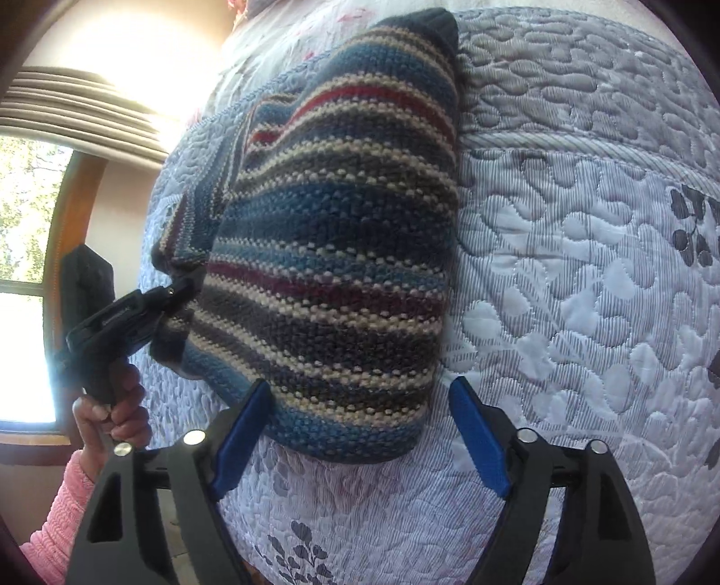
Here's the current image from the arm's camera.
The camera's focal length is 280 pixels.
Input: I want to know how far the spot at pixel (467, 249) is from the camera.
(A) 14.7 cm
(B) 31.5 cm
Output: A
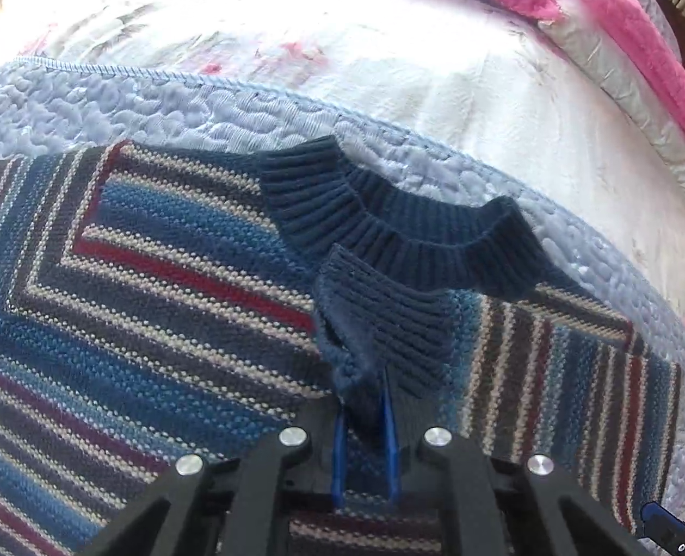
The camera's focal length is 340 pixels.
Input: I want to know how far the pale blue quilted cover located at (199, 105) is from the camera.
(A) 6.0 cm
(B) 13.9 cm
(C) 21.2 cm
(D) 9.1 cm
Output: C
